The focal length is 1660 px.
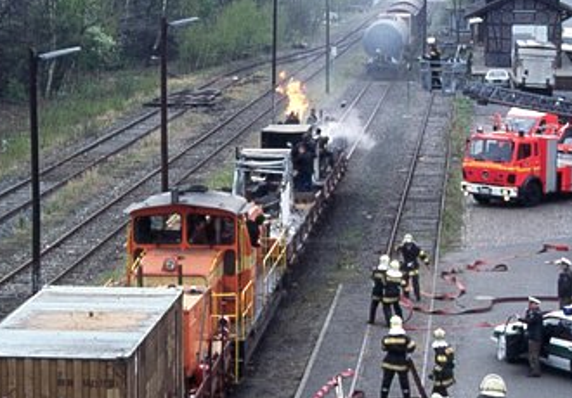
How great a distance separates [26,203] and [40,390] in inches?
1121

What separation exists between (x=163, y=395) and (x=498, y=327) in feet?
38.4

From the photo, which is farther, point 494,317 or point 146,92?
point 146,92

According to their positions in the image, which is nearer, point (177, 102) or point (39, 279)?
point (39, 279)

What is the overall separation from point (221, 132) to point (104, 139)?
4453 mm

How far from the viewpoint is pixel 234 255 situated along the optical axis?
27.1m

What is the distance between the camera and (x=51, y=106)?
69.6 metres

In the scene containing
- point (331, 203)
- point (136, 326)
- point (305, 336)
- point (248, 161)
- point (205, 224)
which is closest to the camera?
point (136, 326)

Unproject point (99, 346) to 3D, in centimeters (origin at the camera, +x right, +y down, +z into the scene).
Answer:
(-203, 162, 1837)

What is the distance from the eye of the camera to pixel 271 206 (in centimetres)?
3790

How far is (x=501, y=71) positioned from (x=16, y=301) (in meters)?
44.5

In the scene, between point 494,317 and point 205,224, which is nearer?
point 205,224

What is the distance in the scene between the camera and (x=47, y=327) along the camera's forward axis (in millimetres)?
19287

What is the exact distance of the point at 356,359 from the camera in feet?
98.0

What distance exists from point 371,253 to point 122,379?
74.4 ft

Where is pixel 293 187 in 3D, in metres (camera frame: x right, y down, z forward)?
(0.20, -0.28, 41.54)

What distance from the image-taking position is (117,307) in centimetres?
2054

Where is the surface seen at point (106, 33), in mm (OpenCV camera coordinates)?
(-8448, -7822, 79719)

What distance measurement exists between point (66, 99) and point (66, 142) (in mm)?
12991

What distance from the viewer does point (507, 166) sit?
46396 millimetres

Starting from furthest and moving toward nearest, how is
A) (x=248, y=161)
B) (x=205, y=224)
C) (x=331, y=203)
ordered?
(x=331, y=203) > (x=248, y=161) > (x=205, y=224)

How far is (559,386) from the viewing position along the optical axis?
2815cm

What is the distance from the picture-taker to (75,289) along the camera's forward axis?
70.5 feet
